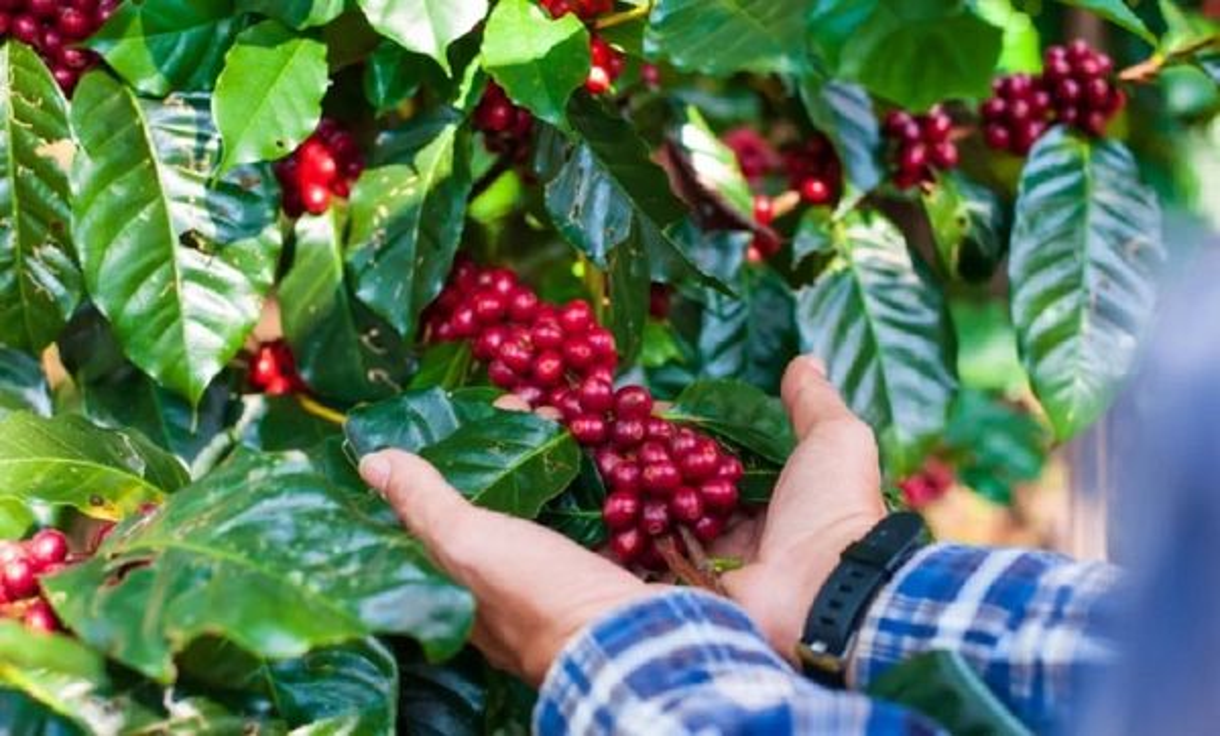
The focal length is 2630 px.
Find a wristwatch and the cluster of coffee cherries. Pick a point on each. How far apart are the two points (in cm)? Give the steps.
Wristwatch: at (855, 594), depth ≈ 90.2 cm
Cluster of coffee cherries: at (592, 407), depth ≈ 98.6 cm
Offset across the image ≈ 11.0 cm
Depth offset = 98.6 - 90.2 = 8.4 cm
Total distance = √(offset across the image² + depth offset²) = √(11.0² + 8.4²) = 13.8 cm
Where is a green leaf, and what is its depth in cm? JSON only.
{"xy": [255, 574], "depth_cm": 81.4}
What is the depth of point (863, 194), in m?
1.223
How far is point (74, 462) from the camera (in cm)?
95.2
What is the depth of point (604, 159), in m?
1.052
